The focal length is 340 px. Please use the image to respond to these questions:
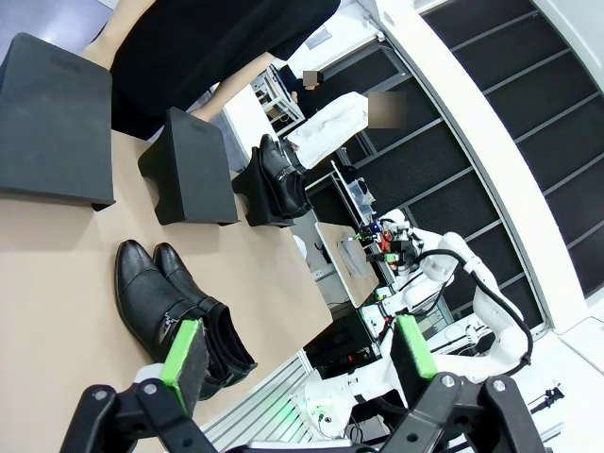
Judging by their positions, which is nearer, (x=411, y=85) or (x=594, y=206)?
(x=594, y=206)

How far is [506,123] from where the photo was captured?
3.70 metres

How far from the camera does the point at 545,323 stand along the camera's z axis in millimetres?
3623

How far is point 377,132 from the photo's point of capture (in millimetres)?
4739

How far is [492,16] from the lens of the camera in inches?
143.59

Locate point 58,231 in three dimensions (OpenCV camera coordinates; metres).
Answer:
(-0.352, 0.000, 0.409)

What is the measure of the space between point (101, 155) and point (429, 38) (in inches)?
195.91

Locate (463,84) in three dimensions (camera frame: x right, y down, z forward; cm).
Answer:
(218.3, -197.9, 395.5)

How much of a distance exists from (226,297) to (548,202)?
430.3cm

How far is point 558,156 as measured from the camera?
11.192 feet

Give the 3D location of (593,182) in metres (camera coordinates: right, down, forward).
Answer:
(3.725, -0.627, 3.195)

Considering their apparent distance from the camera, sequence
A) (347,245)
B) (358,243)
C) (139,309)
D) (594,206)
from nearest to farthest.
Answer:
1. (139,309)
2. (347,245)
3. (358,243)
4. (594,206)

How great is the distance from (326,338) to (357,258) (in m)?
0.71

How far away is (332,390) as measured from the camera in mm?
997

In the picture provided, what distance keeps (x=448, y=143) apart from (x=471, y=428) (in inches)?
191.25

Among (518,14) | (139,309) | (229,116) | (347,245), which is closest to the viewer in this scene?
(139,309)

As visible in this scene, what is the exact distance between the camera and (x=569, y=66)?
3.20 meters

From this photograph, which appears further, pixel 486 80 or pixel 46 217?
pixel 486 80

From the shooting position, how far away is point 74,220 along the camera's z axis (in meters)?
0.45

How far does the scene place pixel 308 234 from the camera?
263.9 cm

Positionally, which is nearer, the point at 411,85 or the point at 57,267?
the point at 57,267

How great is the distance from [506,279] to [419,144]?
87.34 inches

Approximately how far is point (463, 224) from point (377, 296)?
2.44 meters
